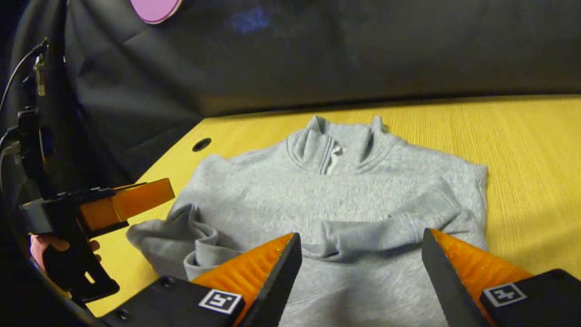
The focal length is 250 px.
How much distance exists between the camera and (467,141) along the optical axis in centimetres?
26.6

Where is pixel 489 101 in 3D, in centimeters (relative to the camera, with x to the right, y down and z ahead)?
(32.9, -11.3, 30.2)

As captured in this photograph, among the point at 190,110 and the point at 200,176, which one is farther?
the point at 190,110

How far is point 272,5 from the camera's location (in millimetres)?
367

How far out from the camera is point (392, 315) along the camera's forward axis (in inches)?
6.01

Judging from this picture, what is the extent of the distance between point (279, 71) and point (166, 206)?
36.6 centimetres

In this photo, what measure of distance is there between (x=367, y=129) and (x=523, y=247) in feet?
0.91

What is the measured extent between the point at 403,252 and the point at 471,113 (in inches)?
11.09

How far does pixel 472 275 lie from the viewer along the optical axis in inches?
3.02

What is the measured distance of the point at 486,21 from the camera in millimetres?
226

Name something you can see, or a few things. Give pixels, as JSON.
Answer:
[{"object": "sleeve", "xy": [374, 229]}, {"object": "yellow wooden table", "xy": [573, 190]}]

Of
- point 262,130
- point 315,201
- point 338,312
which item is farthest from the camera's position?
point 262,130

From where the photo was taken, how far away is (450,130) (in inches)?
11.63

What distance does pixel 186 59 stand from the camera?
533 millimetres

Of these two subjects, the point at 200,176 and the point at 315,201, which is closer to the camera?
the point at 315,201

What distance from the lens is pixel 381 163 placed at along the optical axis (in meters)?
0.30

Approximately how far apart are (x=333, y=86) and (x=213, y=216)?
1.090 feet

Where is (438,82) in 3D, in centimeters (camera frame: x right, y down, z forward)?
(24.7, -15.6, 34.2)
